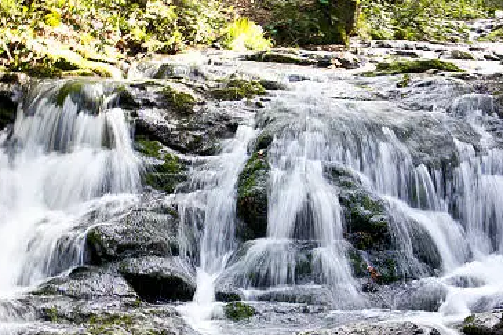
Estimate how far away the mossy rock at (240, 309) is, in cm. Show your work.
Opposite edges: (223, 311), (256, 311)
True span ≈ 34.8 cm
Span in pixels = 256 - 223 = 33 px
Focal length ≈ 670 px
Depth = focal length * true span / span in pixels = 670 * 34.8 / 33 = 706.5 cm
